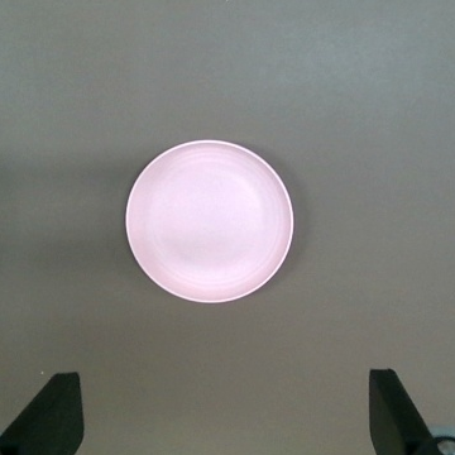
what's the forward distance to the pink plate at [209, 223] from the fingertips along the approach axis
Answer:
0.43 m
Please report the left/right offset of the pink plate from the gripper.
Answer:
left 0.04 m
